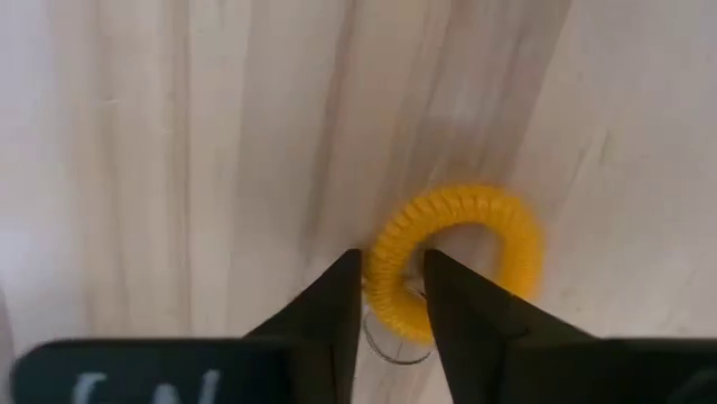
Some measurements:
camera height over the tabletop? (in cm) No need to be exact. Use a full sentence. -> The camera is 9 cm above the tabletop.
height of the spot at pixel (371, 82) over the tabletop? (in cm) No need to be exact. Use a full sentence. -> Measured up from the tabletop, the spot at pixel (371, 82) is at 0 cm.
